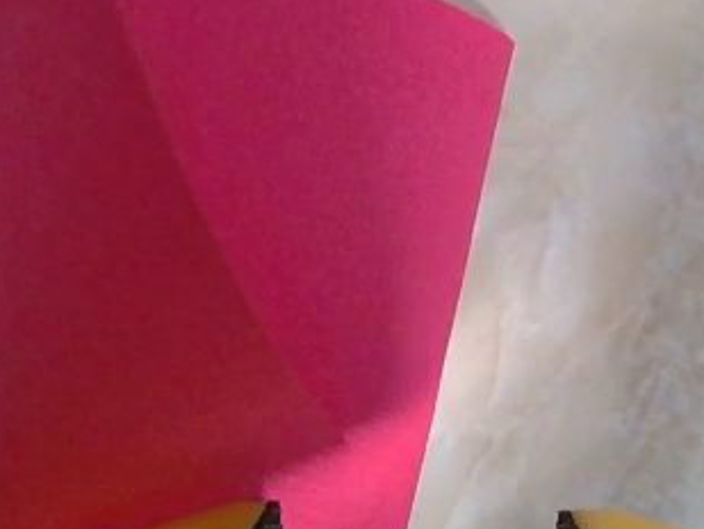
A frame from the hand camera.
* **range to the surface at (244, 55):** 7.9 cm
* **estimated 3D distance, the surface at (244, 55) to the surface at (10, 340):** 3.1 cm
* **farthest of the surface at (420, 67) and the surface at (554, 121):** the surface at (554, 121)
* **depth at the surface at (338, 438):** 10.2 cm
* **measured depth of the surface at (352, 489):** 10.8 cm
